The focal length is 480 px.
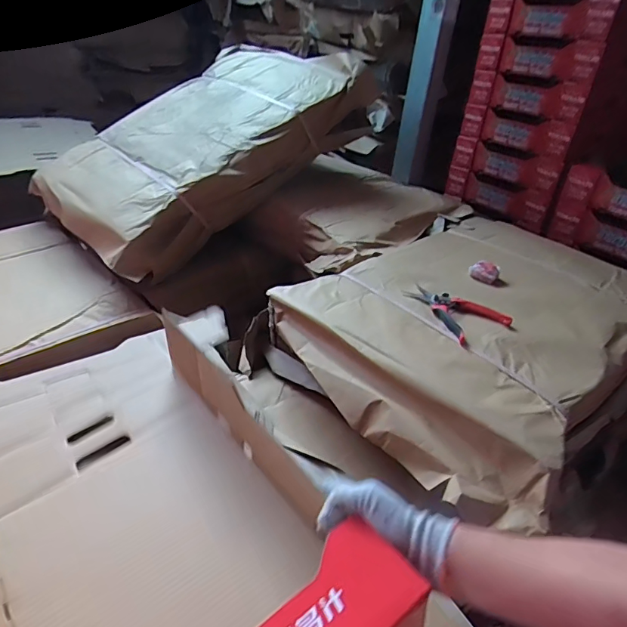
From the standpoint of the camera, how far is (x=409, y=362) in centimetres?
70.5

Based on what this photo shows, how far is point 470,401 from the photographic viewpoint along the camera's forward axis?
64.1 centimetres

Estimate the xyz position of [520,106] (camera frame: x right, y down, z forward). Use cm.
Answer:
(57.4, -57.2, 133.0)

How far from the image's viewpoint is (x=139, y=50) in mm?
2335

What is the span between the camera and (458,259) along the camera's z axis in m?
1.05

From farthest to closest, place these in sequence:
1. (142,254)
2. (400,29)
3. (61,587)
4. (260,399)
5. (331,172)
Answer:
(400,29), (331,172), (142,254), (260,399), (61,587)

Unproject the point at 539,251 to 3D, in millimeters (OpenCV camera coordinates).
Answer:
(541, -147, 1148)

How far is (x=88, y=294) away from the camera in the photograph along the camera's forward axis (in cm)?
102.2

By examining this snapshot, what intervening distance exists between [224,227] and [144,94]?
5.541 ft

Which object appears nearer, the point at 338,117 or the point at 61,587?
the point at 61,587

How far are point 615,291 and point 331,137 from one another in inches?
30.67

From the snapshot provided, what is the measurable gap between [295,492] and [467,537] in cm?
20.4

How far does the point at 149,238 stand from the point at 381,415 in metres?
0.64

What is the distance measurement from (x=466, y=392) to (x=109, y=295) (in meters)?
0.75

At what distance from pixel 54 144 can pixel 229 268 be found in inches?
36.77

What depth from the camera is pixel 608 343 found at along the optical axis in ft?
2.73

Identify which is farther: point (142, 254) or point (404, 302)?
point (142, 254)

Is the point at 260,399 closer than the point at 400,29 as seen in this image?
Yes

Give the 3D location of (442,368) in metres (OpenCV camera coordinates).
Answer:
(0.183, 0.078, 0.683)

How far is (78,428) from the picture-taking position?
651 mm

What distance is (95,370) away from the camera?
2.572 ft

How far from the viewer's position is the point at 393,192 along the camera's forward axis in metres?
1.34

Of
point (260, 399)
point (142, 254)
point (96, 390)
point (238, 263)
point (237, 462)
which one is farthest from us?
point (238, 263)
